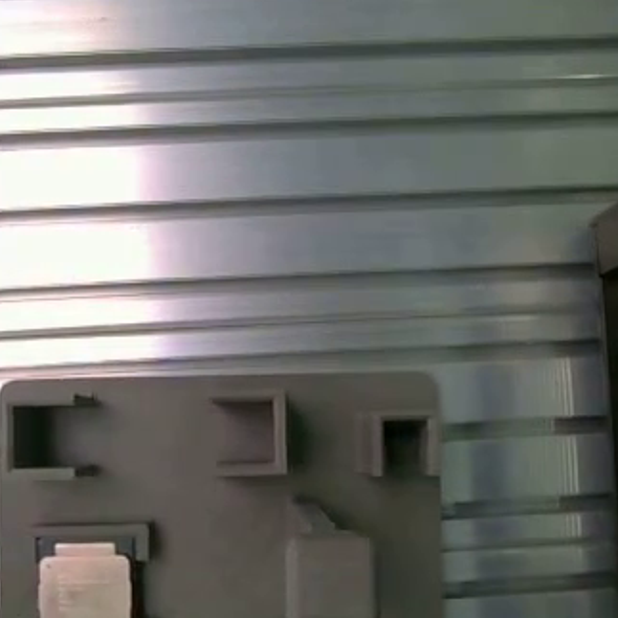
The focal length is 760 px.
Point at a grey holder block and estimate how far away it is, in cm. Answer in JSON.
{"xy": [398, 441], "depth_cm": 36.8}
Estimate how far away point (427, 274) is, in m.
0.388
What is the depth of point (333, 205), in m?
0.388
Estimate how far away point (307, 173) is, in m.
0.388
